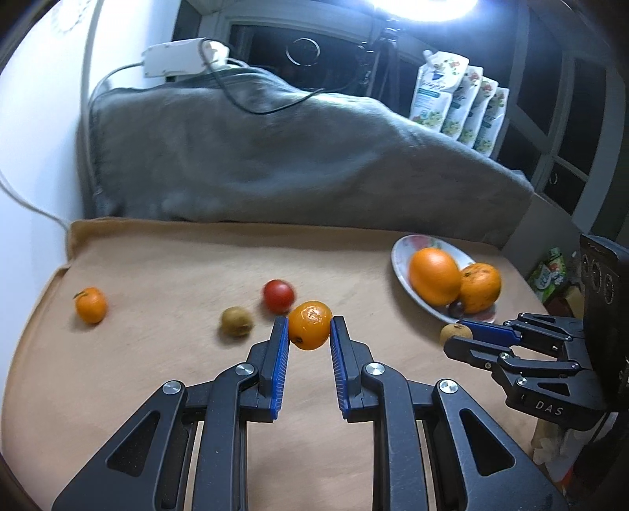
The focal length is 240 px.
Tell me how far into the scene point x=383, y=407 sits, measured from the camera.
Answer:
About 0.061 meters.
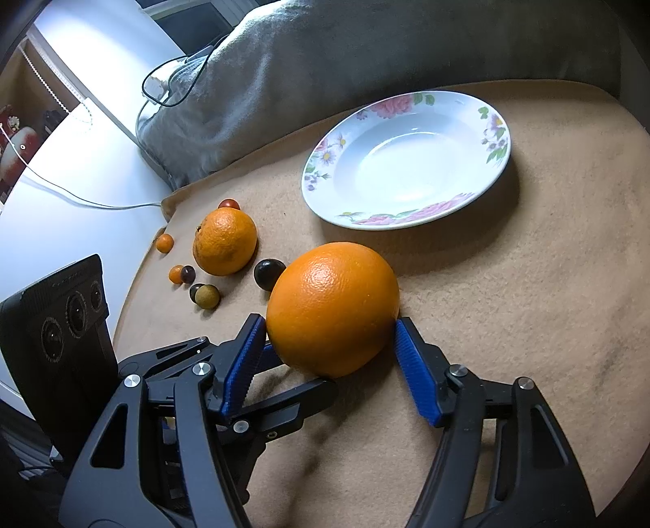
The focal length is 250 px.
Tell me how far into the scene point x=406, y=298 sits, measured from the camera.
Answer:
About 0.144 meters.
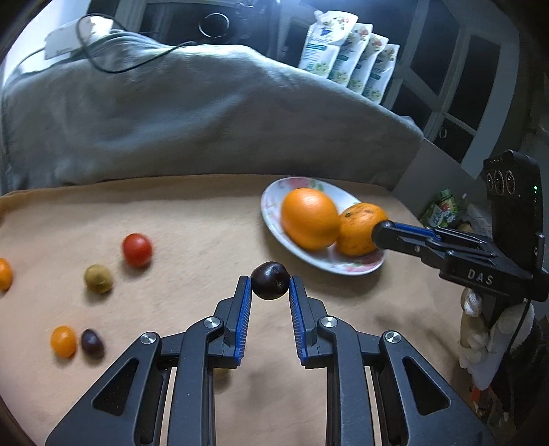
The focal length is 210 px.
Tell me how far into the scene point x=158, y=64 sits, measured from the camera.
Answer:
About 0.159 meters.
